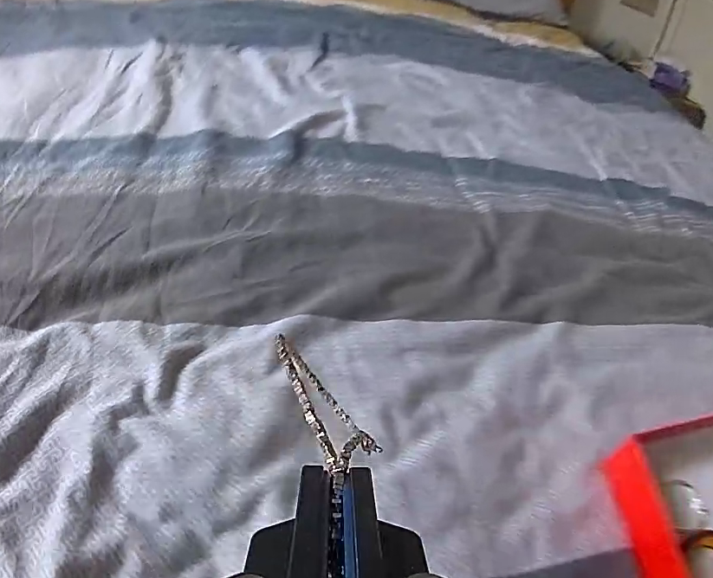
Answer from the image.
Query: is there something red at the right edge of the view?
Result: yes, there is
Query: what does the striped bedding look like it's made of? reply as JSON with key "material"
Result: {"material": "fabric"}
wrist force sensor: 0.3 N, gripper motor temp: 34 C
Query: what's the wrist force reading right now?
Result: The wrist force sensor reads 0.3 N.
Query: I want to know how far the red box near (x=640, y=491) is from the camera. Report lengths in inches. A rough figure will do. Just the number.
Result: 10
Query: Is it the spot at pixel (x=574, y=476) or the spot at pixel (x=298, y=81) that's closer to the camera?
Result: spot at pixel (x=574, y=476)
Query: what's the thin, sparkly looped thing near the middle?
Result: a chain bracelet
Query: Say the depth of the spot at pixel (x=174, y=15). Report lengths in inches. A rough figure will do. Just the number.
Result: 35
